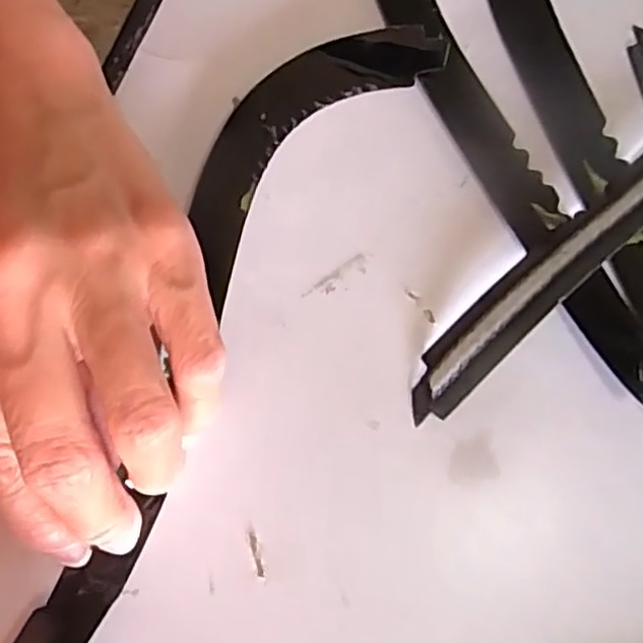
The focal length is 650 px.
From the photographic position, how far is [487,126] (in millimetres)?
205

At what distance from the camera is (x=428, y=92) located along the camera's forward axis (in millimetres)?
205

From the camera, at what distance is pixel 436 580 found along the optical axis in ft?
0.630

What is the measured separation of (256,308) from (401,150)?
6.8 cm

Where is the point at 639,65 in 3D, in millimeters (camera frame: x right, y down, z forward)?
(103, -83, 209)

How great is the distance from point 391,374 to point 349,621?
7.0cm

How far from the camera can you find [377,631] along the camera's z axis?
0.190 meters

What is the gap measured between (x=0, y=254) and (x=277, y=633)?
12.7 cm

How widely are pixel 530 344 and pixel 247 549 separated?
101 millimetres

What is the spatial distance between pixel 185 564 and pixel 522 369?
113 millimetres

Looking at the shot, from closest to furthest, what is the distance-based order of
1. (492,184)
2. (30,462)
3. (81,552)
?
(30,462) → (81,552) → (492,184)

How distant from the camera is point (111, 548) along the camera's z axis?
0.185 m

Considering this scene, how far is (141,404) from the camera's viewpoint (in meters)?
0.143

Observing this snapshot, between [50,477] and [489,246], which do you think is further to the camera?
[489,246]

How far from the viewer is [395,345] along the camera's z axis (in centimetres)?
19.9

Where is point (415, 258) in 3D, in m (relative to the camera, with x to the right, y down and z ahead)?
(0.029, -0.020, 0.202)

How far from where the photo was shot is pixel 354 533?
192 millimetres

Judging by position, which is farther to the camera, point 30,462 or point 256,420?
point 256,420

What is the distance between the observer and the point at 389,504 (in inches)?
7.63

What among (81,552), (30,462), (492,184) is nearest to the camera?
(30,462)

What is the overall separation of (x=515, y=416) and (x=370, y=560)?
59 millimetres

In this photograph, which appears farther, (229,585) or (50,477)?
(229,585)

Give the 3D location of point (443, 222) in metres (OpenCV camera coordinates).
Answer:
(0.038, -0.031, 0.204)
